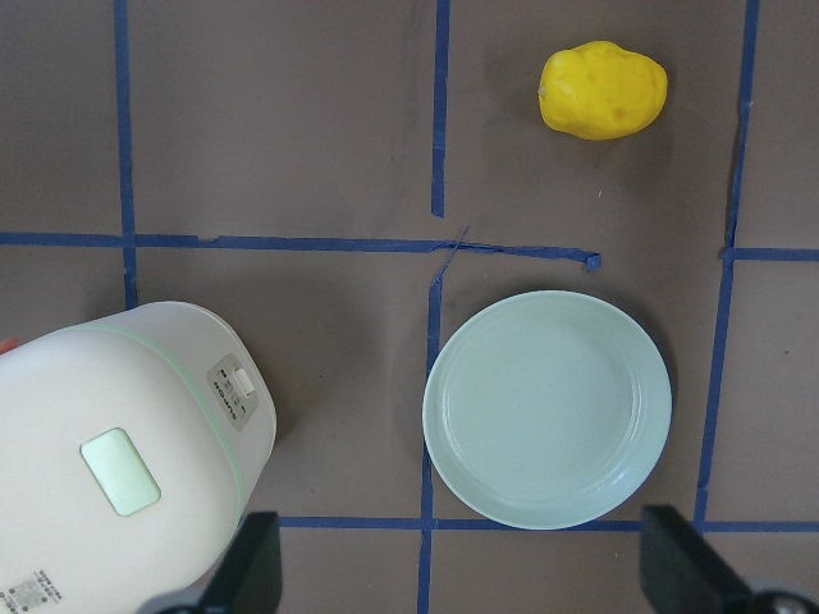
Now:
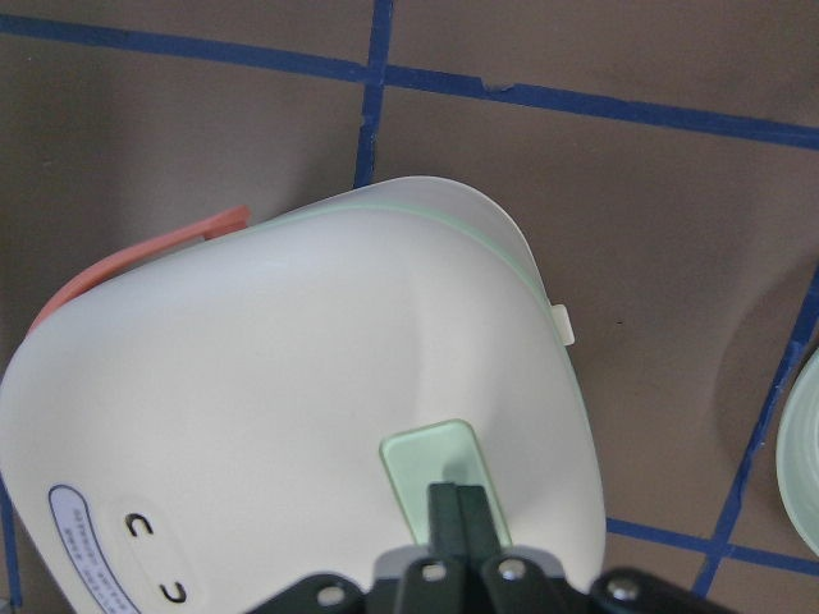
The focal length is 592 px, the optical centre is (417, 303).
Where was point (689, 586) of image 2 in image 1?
[416, 557]
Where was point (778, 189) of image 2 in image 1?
[391, 278]
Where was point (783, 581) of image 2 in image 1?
[476, 539]
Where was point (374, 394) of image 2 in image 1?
[71, 422]
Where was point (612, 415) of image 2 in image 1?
[331, 440]
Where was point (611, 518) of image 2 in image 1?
[346, 517]
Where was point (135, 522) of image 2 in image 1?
out of view
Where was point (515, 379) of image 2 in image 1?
[146, 403]
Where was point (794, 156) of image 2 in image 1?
[394, 257]
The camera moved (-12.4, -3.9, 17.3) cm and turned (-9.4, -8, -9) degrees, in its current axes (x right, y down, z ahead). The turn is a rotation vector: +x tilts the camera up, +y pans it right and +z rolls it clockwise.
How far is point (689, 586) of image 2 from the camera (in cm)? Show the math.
Same point in image 1: (416, 557)
Lens distortion: small
Corrected for the turn = (416, 557) rotated by (9.4, 8, 9) degrees = (466, 453)
Disparity in x = 466 - 689 = -223 px
Pixels from centre = 466 - 417 = 49 px
Depth = (focal length * move right - pixels from centre * move ahead) / disparity = (592 * (-12.4) - 49 * 17.3) / (-223) = (-7340.8 - 847.7) / (-223) = -8188.5 / (-223) = 36.7 cm
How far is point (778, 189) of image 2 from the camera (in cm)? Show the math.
Same point in image 1: (391, 278)
Lens distortion: small
Corrected for the turn = (391, 278) rotated by (9.4, 8, 9) degrees = (486, 182)
Disparity in x = 486 - 778 = -292 px
Pixels from centre = 486 - 417 = 69 px
Depth = (focal length * move right - pixels from centre * move ahead) / disparity = (592 * (-12.4) - 69 * 17.3) / (-292) = (-7340.8 - 1193.7) / (-292) = -8534.5 / (-292) = 29.2 cm
